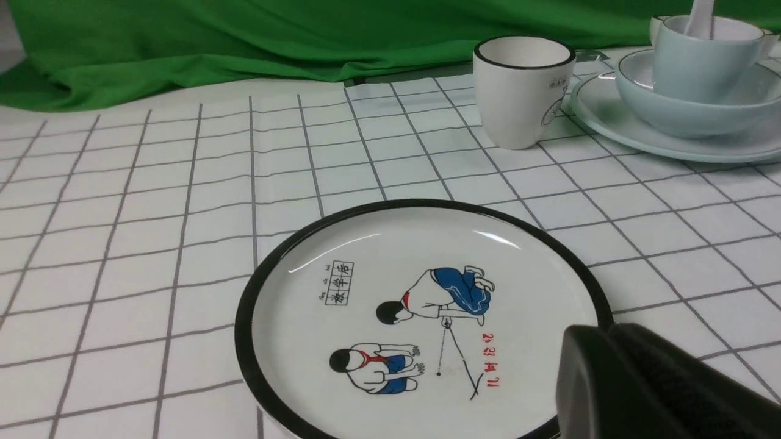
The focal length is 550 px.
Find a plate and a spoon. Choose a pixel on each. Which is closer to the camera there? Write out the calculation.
Plate: at (410, 303), depth ~ 32.0 cm
Spoon: at (698, 29), depth ~ 43.3 cm
Comparison: 32.0 < 43.3
Answer: plate
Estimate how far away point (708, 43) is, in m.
0.398
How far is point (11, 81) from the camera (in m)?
0.604
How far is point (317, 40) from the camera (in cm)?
58.7
